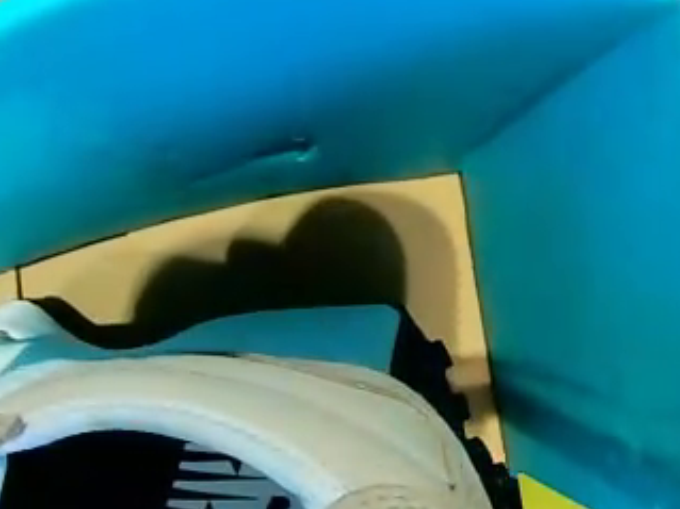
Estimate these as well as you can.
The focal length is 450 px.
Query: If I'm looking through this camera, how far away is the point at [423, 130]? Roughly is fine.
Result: 13 centimeters.
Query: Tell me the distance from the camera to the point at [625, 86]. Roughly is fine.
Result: 8 centimeters.
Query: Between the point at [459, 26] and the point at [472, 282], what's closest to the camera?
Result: The point at [459, 26].
